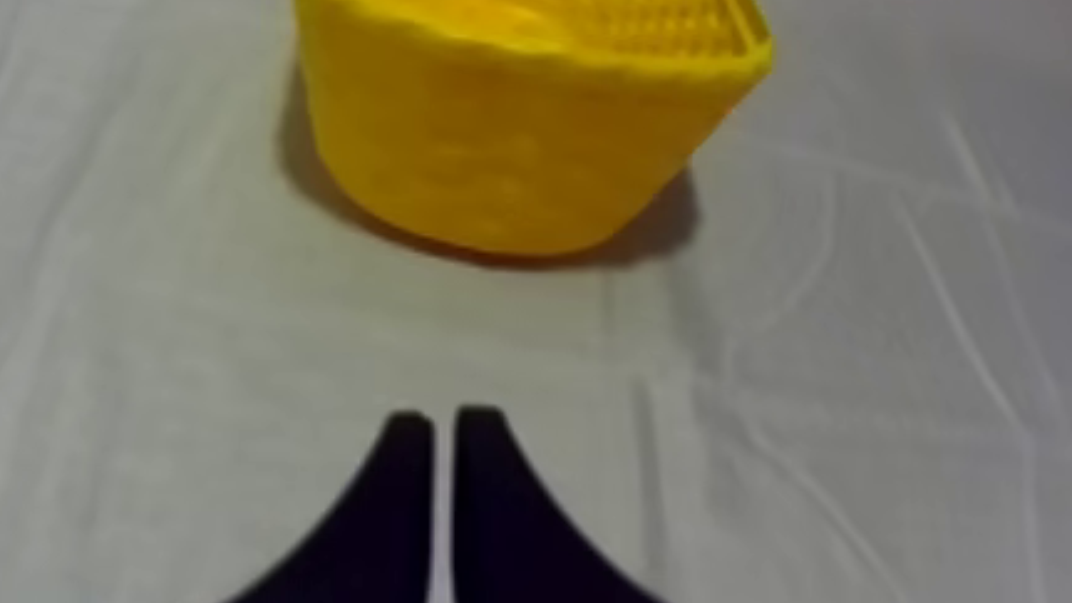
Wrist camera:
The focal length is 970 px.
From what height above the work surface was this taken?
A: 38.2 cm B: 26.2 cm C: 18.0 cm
B
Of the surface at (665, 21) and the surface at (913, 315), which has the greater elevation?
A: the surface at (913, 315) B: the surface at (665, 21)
B
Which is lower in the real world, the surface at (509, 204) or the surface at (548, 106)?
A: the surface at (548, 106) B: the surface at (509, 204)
B
